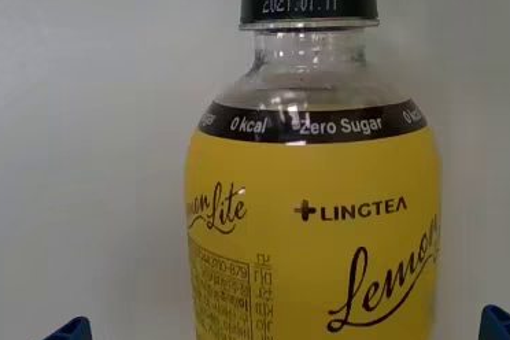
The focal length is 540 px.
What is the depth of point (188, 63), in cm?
16.2
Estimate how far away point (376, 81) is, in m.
0.12
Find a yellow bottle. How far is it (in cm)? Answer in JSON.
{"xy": [316, 335], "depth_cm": 11.3}
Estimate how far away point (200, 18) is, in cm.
15.9
